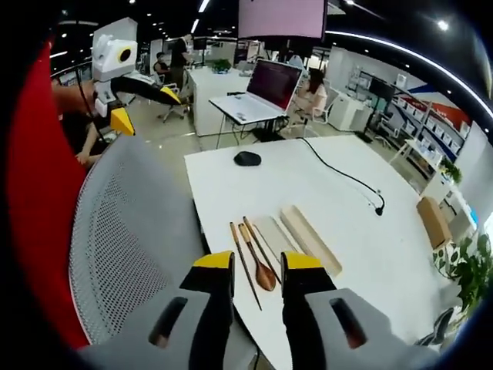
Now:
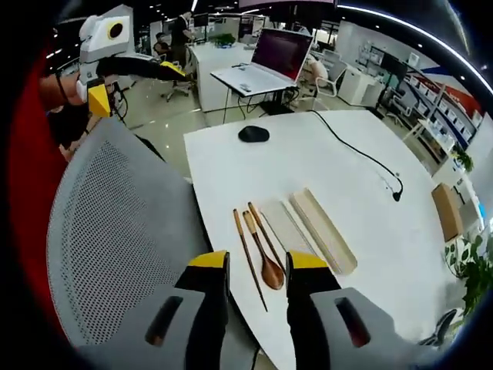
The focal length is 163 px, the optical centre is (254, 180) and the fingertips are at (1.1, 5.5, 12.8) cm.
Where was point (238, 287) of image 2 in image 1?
[236, 289]
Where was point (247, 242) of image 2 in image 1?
[242, 250]
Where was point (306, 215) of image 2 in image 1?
[294, 228]
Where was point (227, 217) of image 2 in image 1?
[225, 228]
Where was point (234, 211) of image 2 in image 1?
[231, 224]
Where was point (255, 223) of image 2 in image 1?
[249, 233]
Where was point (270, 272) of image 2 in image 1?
[263, 275]
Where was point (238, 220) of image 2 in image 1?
[234, 230]
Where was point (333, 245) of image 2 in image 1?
[320, 254]
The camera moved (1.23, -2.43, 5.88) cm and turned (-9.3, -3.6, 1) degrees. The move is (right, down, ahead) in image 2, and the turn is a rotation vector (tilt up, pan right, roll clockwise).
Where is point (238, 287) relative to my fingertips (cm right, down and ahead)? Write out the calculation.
Match in image 1: (236, 289)
Lens distortion: noticeable, but triangulation still works here
Corrected for the turn = (236, 289) rotated by (9.3, 3.6, -1) degrees = (249, 254)
Shift in y = 254 - 287 = -33 px
Pixels from centre = 254 - 180 = 74 px
Depth = (focal length * move down - pixels from centre * move ahead) / shift = (163 * (-2.43) - 74 * 5.88) / (-33) = (-396.09 - 435.12) / (-33) = -831.21 / (-33) = 25.2 cm
Right of the camera: about -3.0 cm
Down from the camera: about 19.6 cm
From the fingertips = (right, down, depth) - fingertips = (-3.0, 19.6, 25.2) - (1.1, 5.5, 12.8) = (-4.1, 14.1, 12.4) cm
Would the fingertips close on that exact spot? no
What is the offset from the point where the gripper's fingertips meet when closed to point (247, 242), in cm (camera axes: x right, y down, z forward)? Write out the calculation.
Match in image 1: (242, 250)
Lens distortion: too large to triangulate
Depth by eye: about 31.8 cm
Right of the camera: about -1.5 cm
Down from the camera: about 12.9 cm
From the fingertips = (right, down, depth) - fingertips = (-1.5, 12.9, 31.8) - (1.1, 5.5, 12.8) = (-2.6, 7.4, 19.0) cm
Would the fingertips close on that exact spot? no
